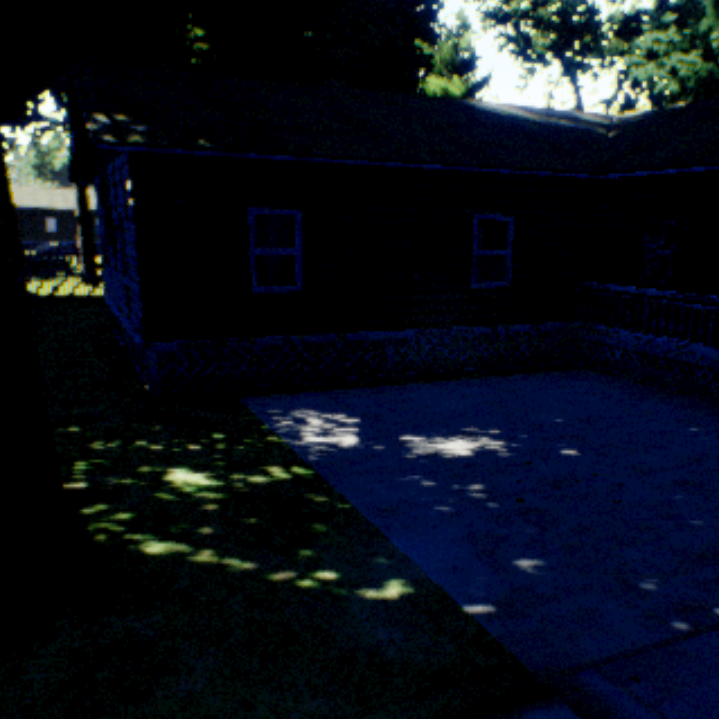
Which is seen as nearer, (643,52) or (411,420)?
(411,420)

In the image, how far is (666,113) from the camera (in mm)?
20125

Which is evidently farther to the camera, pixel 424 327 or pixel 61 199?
pixel 61 199

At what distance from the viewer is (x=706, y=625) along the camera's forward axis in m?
5.77

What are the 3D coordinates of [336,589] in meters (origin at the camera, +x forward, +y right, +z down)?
(6.57, -0.20, 2.17)

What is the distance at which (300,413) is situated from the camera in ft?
43.0

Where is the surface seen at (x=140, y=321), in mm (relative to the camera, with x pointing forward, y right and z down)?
(14352, -4117, -636)

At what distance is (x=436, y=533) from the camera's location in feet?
25.6

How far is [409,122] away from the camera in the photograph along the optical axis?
1722 centimetres

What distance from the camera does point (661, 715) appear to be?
458 cm

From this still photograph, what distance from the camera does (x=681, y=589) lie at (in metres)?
6.41

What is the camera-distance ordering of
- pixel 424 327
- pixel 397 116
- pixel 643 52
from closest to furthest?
pixel 424 327 < pixel 397 116 < pixel 643 52

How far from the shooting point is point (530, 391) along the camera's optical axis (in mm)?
14918

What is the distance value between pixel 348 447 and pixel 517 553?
13.9ft

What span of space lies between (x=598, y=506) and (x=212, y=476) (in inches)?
199

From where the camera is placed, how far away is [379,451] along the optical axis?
1078 centimetres

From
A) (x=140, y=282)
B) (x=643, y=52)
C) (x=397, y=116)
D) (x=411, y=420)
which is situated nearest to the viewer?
(x=411, y=420)

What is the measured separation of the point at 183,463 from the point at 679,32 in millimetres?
46165

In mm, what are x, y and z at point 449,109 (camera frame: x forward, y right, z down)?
(19655, 2446, -6434)

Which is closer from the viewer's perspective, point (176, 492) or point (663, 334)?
point (176, 492)

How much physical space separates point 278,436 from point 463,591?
226 inches

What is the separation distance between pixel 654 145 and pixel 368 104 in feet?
22.4

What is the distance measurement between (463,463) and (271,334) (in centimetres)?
610
